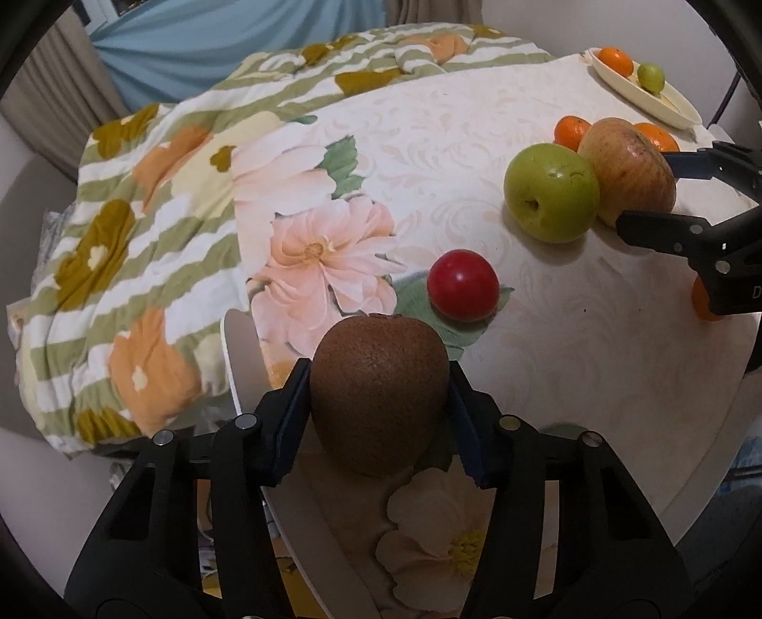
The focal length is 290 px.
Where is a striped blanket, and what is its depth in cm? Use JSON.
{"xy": [143, 214], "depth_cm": 52.7}
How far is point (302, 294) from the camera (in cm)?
15.4
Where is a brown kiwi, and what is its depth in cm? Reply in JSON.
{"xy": [379, 395], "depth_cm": 8.8}
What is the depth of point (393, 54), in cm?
63.0
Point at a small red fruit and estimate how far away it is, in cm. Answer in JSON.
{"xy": [463, 292], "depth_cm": 11.7}
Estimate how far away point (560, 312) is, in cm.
12.8
